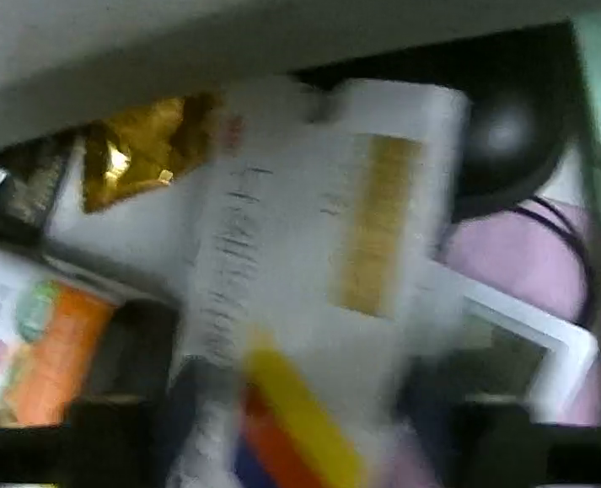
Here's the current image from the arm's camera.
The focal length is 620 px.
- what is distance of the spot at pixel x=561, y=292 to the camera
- 17.4 cm.
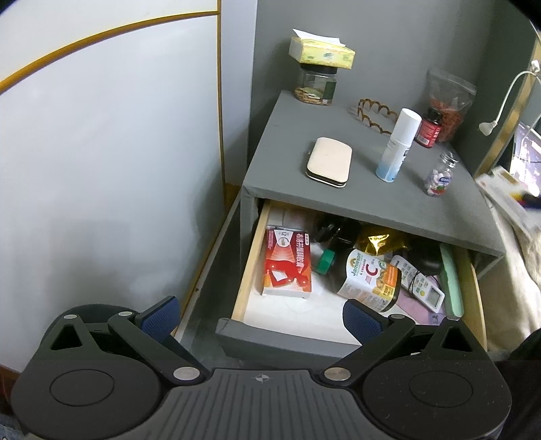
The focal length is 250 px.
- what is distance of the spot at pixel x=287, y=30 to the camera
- 47.5 cm.
